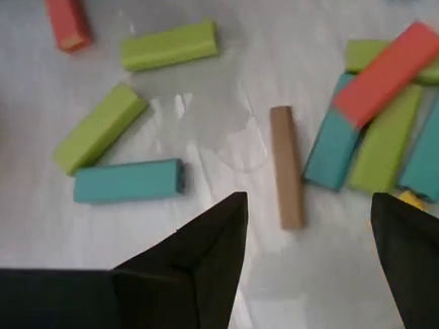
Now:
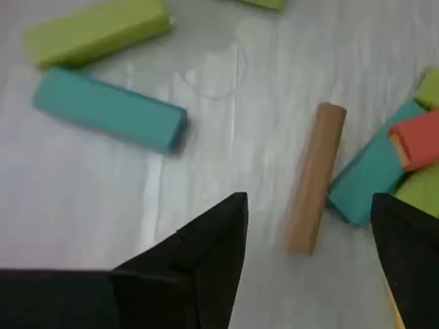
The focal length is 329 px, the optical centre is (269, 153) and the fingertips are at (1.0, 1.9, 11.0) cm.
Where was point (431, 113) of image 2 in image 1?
[358, 76]
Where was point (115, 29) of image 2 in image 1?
[109, 124]
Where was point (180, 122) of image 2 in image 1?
[178, 169]
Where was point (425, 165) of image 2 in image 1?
[371, 118]
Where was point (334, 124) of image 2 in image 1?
[284, 121]
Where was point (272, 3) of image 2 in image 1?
[209, 51]
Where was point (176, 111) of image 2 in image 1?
[172, 162]
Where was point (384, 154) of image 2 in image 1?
[335, 124]
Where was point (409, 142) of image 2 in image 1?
[347, 107]
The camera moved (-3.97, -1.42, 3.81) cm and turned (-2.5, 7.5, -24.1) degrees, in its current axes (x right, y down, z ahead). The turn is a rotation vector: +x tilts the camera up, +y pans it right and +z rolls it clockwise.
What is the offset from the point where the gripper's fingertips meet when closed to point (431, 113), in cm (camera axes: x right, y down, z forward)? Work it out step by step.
Match in image 1: (358, 76)
Lens distortion: small
Without the rotation = (358, 76) rotated by (2.5, -7.5, 24.1) degrees = (341, 97)
Shift in x = 341 − 431 = -90 px
Pixels from centre = 341 − 269 = 72 px
Depth = (focal length × move right − pixels from centre × move ahead) ÷ shift = (329 × (-3.97) − 72 × 3.81) ÷ (-90) = (-1306.13 − 274.32) ÷ (-90) = -1580.45 ÷ (-90) = 17.6 cm
Right of the camera = (x − centre x) × depth ÷ focal length = (431 − 269) × 17.6 ÷ 329 = 8.7 cm
Down from the camera = (y − centre y) × depth ÷ focal length = (113 − 153) × 17.6 ÷ 329 = -2.1 cm
From the fingertips = (right, down, depth) − fingertips = (8.7, -2.1, 17.6) − (1.0, 1.9, 11.0) = (7.7, -4.0, 6.6) cm
Between the fingers? no
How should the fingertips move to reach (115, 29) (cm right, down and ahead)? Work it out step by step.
Match in image 1: (109, 124)
Lens distortion: small
Without the rotation = (109, 124) rotated by (2.5, -7.5, 24.1) degrees = (83, 30)
Shift in x = 83 − 115 = -32 px
Pixels from centre = 83 − 269 = -186 px
Depth = (focal length × move right − pixels from centre × move ahead) ÷ shift = (329 × (-3.97) − (-186) × 3.81) ÷ (-32) = (-1306.13 − (-708.66)) ÷ (-32) = -597.47 ÷ (-32) = 18.7 cm
Right of the camera = (x − centre x) × depth ÷ focal length = (115 − 269) × 18.7 ÷ 329 = -8.8 cm
Down from the camera = (y − centre y) × depth ÷ focal length = (29 − 153) × 18.7 ÷ 329 = -7.0 cm
From the fingertips = (right, down, depth) − fingertips = (-8.8, -7.0, 18.7) − (1.0, 1.9, 11.0) = (-9.8, -8.9, 7.7) cm
Between the fingers? no
